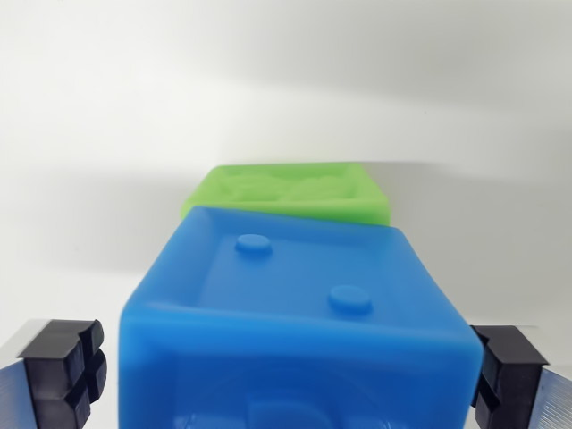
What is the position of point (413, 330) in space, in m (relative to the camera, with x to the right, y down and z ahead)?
(0.019, 0.018, 0.070)

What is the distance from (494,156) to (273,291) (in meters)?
0.12

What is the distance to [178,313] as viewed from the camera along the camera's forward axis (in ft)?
0.22

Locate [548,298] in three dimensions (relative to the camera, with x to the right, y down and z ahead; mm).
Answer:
(100, 32, 178)

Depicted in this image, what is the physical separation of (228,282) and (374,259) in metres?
0.03

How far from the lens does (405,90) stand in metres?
0.15

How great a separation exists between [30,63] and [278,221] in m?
0.11

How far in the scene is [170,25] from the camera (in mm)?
149

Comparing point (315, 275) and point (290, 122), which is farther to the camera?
point (290, 122)

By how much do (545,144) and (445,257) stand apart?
0.174ft

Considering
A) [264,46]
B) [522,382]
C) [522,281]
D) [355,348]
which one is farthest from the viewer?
[522,281]

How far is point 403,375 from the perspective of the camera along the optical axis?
2.74 inches

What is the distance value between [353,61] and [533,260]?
0.332 feet

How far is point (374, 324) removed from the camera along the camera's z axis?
70mm

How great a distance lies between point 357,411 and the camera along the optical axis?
7.2 cm

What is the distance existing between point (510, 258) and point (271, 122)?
0.341 ft

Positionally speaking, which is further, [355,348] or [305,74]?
[305,74]

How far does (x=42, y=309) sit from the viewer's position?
0.590 feet

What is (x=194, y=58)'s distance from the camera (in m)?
0.15

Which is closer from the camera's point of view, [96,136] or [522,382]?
[522,382]

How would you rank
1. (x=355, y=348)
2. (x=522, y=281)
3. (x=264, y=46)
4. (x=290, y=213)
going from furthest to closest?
(x=522, y=281)
(x=264, y=46)
(x=290, y=213)
(x=355, y=348)

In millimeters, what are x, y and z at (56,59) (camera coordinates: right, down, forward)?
(-79, -52, 152)

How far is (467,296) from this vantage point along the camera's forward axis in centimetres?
17.8
